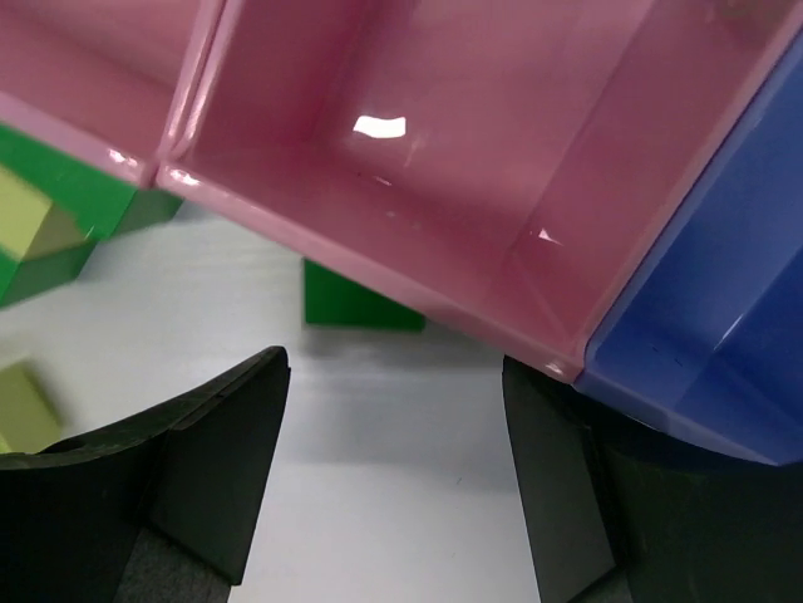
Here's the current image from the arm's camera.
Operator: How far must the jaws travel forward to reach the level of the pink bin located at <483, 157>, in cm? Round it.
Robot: Around 4 cm forward.
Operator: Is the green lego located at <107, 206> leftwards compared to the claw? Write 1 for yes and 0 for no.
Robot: 1
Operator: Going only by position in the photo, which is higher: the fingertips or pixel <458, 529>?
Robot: In the photo, the fingertips appear higher than pixel <458, 529>.
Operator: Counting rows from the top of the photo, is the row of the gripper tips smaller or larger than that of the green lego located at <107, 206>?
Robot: The row number is larger for the gripper tips.
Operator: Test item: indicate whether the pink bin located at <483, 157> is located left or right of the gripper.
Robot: Right!
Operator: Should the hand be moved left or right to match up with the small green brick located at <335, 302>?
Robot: Pretty sure it's left.
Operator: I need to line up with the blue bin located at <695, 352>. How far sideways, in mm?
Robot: Approximately 92 mm right.
